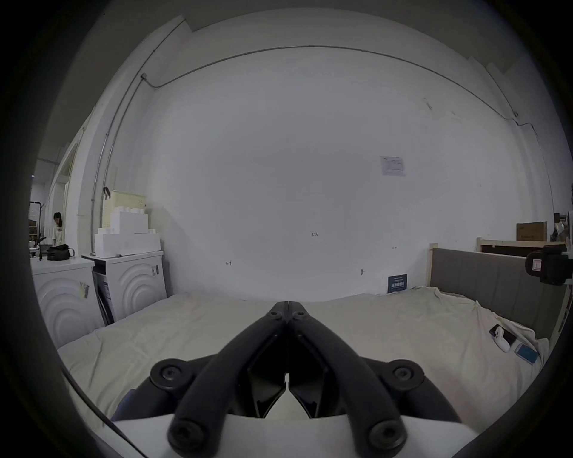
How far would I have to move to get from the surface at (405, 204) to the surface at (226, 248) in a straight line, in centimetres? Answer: ~140.3 centimetres
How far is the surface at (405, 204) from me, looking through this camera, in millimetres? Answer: ~1079 millimetres
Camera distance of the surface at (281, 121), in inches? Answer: ~47.1 inches
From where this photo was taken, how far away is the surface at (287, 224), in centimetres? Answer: ~117.1 centimetres
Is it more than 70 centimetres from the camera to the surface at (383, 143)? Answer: yes
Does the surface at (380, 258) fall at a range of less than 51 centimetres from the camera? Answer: no
